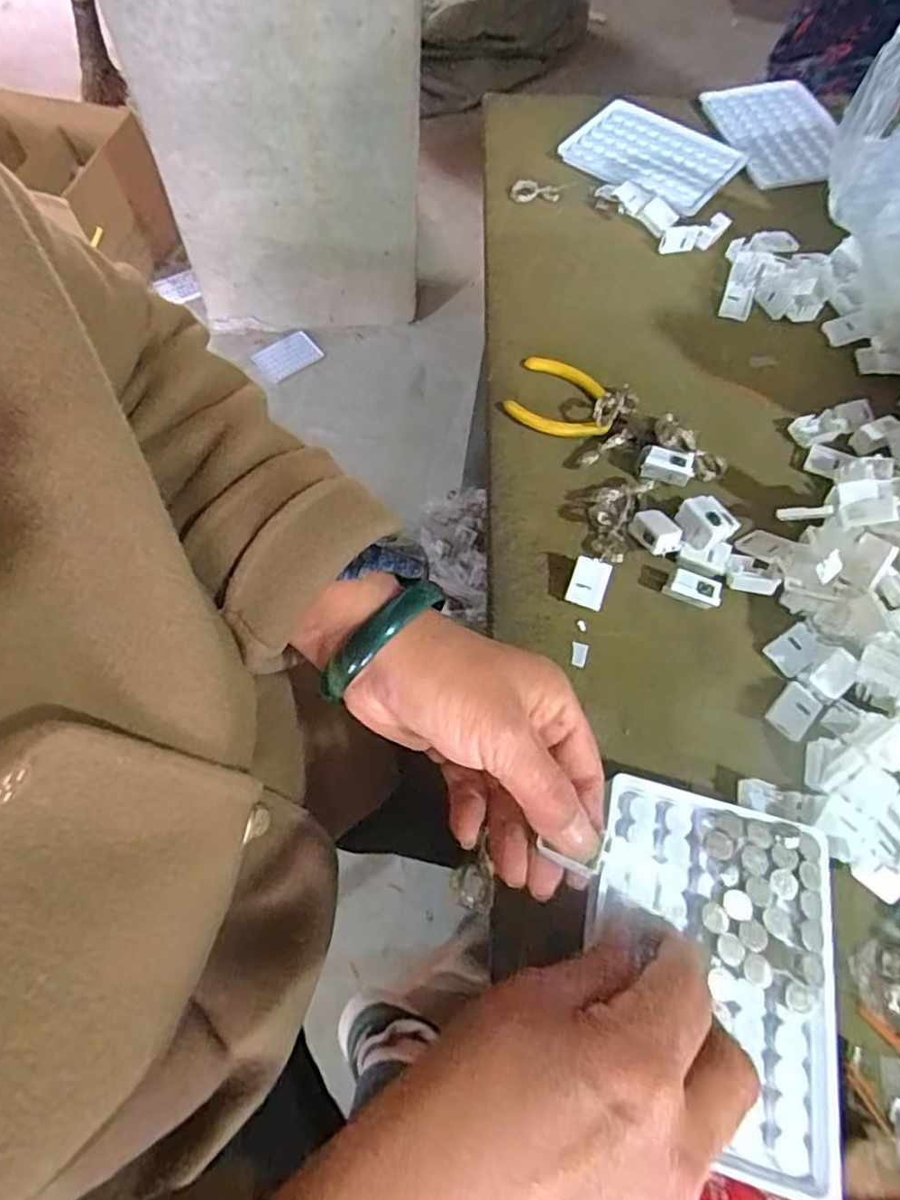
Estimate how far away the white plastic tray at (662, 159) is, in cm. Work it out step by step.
Edge pixels: (577, 129), (719, 191)
True span ~ 13.0 cm
Span in pixels = sqrt((719 - 577)**2 + (191 - 129)**2) = 155 px
Focal length ~ 650 px
Distance = focal length * true span / span in pixels = 650 * 13.0 / 155 = 54.5 cm
